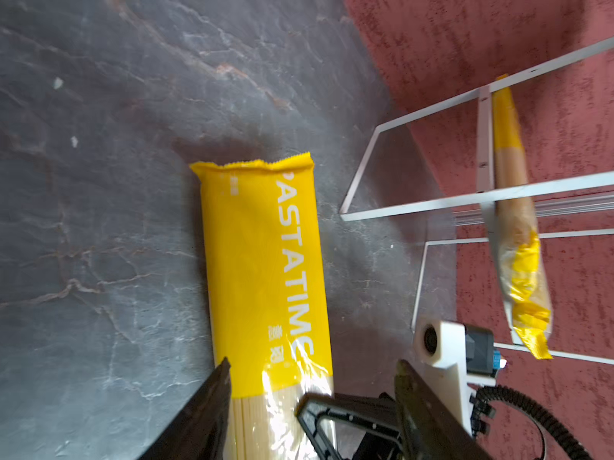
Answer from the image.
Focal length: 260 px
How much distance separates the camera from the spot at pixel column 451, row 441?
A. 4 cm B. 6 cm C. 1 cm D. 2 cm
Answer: B. 6 cm
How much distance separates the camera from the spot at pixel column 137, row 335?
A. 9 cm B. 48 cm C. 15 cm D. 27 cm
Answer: C. 15 cm
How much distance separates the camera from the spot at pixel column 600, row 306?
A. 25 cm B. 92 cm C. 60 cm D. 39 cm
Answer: C. 60 cm
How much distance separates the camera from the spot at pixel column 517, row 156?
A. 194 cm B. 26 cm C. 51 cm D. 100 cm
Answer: B. 26 cm
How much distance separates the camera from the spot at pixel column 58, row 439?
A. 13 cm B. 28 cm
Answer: A. 13 cm
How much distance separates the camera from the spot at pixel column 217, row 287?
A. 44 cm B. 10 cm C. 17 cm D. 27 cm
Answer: C. 17 cm
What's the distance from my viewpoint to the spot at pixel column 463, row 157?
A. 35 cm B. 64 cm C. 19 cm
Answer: B. 64 cm
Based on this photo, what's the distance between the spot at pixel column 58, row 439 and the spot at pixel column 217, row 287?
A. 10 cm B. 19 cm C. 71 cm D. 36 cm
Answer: A. 10 cm
